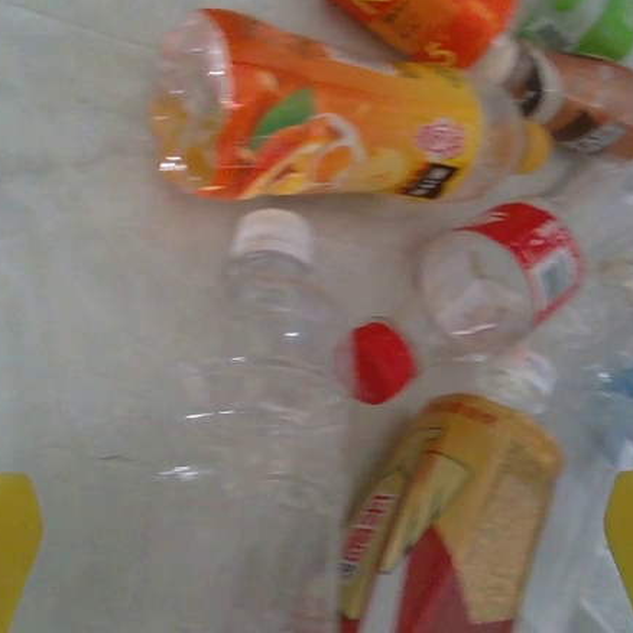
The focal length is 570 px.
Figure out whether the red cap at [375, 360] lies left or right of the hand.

right

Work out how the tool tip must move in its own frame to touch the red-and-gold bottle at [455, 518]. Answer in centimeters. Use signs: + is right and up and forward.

+5, -9, +8

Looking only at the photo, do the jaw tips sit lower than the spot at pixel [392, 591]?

no

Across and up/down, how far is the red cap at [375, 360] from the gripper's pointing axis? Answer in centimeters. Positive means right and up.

+2, -5

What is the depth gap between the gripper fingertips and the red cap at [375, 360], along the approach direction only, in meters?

0.11

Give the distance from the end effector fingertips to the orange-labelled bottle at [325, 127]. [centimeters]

14

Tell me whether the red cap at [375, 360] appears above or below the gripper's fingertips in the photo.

above

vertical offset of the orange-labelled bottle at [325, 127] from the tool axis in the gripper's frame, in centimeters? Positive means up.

+4

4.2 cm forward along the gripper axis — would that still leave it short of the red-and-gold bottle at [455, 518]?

yes

